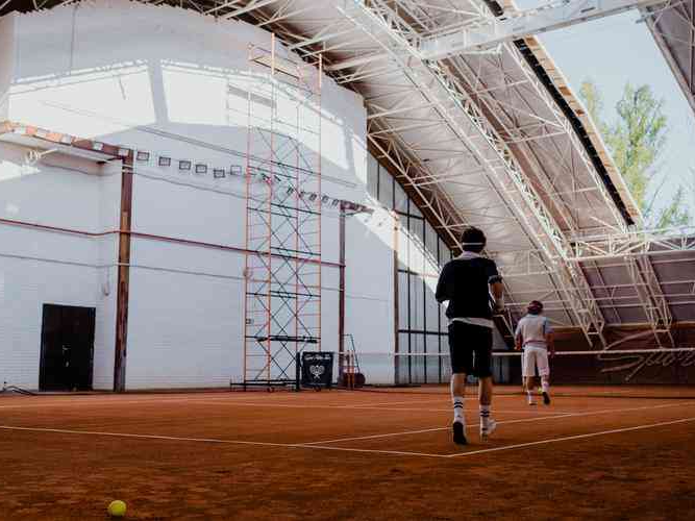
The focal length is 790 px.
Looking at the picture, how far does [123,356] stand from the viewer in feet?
62.0

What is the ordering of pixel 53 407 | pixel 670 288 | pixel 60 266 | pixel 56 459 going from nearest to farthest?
pixel 56 459, pixel 53 407, pixel 60 266, pixel 670 288

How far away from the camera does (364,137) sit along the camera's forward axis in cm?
2648

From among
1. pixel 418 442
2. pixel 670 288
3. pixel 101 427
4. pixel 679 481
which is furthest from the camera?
pixel 670 288

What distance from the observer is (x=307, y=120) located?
24558 millimetres

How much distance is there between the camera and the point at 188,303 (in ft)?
67.6

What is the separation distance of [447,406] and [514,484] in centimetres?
800

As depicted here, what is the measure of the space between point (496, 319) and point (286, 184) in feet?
42.3

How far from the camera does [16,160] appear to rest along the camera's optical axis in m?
18.2

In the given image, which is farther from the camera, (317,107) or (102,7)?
(317,107)

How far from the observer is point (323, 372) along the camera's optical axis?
70.5ft

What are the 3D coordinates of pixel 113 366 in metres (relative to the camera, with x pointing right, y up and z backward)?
(-5.57, -2.51, -18.88)

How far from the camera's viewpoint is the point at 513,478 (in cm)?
382

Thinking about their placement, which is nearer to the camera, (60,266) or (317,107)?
(60,266)

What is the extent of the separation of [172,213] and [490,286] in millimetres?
15561

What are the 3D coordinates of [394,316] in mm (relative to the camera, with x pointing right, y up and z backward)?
(1618, -1923, -27315)

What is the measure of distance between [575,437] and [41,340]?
49.4ft

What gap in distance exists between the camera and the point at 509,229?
2828 centimetres

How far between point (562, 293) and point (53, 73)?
1911 centimetres

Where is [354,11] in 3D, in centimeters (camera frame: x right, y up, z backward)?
(19, 659, -2100)

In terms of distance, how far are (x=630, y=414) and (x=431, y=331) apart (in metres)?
20.5

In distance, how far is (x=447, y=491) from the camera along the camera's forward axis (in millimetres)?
3446

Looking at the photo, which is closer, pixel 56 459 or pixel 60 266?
pixel 56 459
